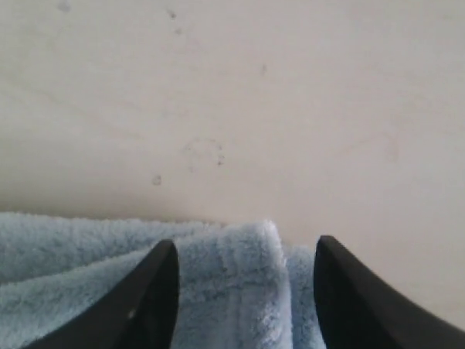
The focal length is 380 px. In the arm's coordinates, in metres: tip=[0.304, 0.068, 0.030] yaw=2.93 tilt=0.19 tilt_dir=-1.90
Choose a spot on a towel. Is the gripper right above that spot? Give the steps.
Towel: at (231, 296)
Spot straight below the gripper: (242, 243)
Offset right in the picture ≈ -0.003 m
Offset up in the picture ≈ -0.018 m
Picture right, in the arm's axes = (cos(yaw), sin(yaw)) = (cos(2.93), sin(2.93)) = (-0.978, 0.210)
Picture up, in the arm's axes = (-sin(yaw), cos(yaw)) = (-0.210, -0.978)
Move = offset right · picture right + offset up · picture up = -0.003 · (-0.978, 0.210) + (-0.018) · (-0.210, -0.978) = (0.007, 0.017) m
New position = tip + move = (0.304, 0.068) + (0.007, 0.017) = (0.311, 0.085) m
Distance to move = √(0.007² + 0.017²) = 0.018 m
Lined up (within 0.02 m)? 0.018 < 0.02, so yes
